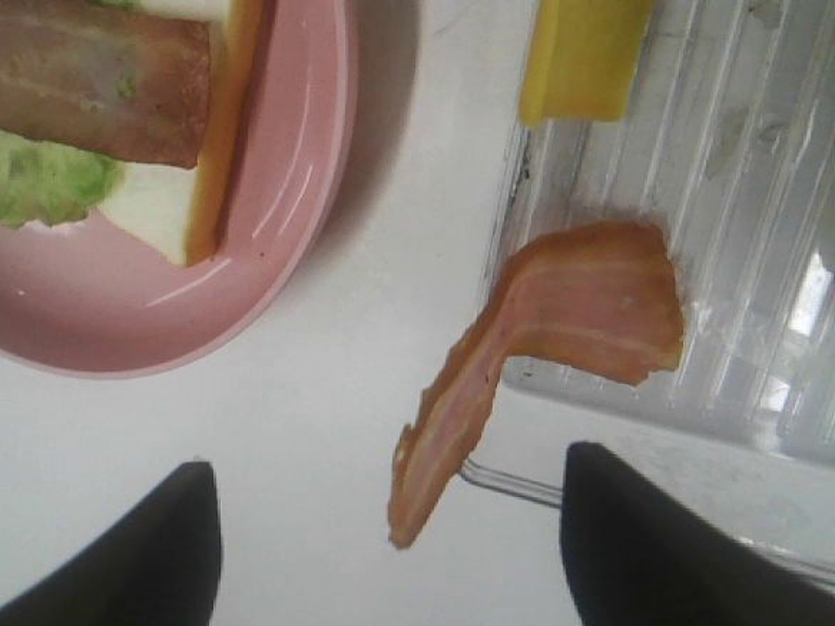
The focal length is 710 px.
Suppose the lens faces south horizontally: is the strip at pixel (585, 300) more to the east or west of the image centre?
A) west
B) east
A) west
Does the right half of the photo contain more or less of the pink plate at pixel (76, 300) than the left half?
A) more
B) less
B) less
